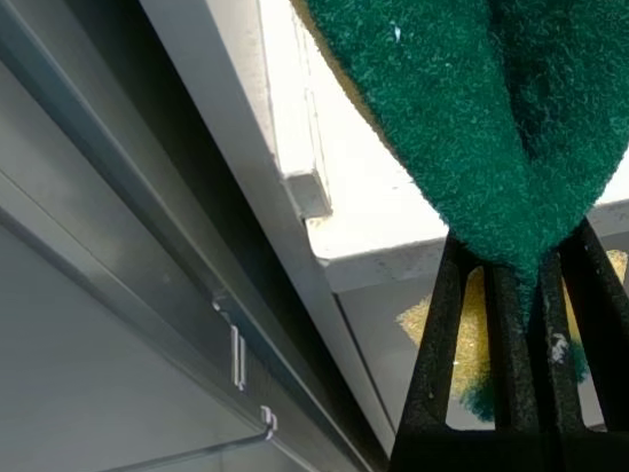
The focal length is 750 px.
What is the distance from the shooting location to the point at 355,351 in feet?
1.597

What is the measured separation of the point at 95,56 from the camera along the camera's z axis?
243mm

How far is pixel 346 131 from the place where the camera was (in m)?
0.373

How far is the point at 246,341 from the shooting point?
0.400 metres

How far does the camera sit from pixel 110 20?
9.81 inches

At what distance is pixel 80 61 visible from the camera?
0.235 meters

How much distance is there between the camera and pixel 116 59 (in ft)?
0.834

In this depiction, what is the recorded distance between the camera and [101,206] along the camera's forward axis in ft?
0.861

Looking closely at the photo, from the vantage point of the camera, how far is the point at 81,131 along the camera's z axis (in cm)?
24.8
